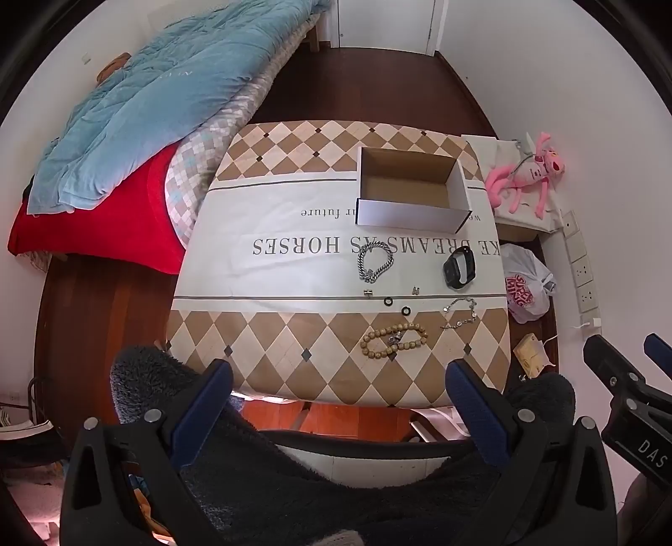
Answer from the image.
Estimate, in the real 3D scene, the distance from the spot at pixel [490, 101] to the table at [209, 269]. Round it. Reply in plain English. Just about 159 cm.
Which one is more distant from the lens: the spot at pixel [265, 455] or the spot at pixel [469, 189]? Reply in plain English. the spot at pixel [469, 189]
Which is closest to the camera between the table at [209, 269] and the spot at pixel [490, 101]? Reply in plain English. The nearer one is the table at [209, 269].
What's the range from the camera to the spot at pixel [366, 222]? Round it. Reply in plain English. Looks like 41 cm.
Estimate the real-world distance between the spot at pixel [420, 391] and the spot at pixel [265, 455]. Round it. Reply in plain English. Straight line: 23 cm.
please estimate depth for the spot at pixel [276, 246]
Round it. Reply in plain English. Approximately 41 cm.
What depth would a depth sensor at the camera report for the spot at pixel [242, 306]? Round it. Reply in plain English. About 38 cm from the camera.
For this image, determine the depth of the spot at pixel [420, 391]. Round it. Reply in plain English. Approximately 33 cm.
